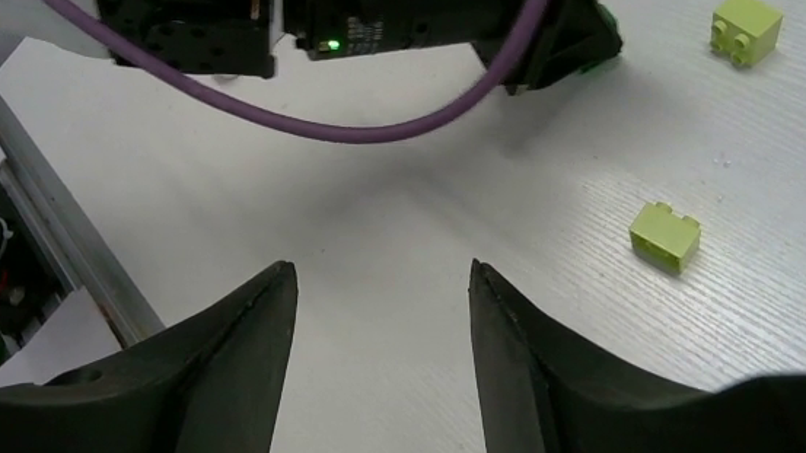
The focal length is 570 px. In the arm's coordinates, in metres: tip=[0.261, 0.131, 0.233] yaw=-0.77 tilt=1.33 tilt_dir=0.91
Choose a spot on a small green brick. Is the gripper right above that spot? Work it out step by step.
Small green brick: at (663, 238)
Going straight down, the gripper lands at: (542, 381)
Offset right in the picture ~ 0.077 m
Offset up in the picture ~ 0.067 m
Picture right, in the arm's axes = (cos(yaw), sin(yaw)) = (cos(-0.77), sin(-0.77)) = (0.718, -0.696)
Picture up, in the arm's axes = (-sin(yaw), cos(yaw)) = (0.696, 0.718)
Move = offset right * picture right + offset up * picture up = 0.077 * (0.718, -0.696) + 0.067 * (0.696, 0.718) = (0.102, -0.005) m
Goal = tip + move = (0.261, 0.131) + (0.102, -0.005) = (0.363, 0.126) m
Distance to move = sqrt(0.102**2 + (-0.005)**2) = 0.102 m
Lined up (within 0.02 m)? 0.102 >= 0.02, so no
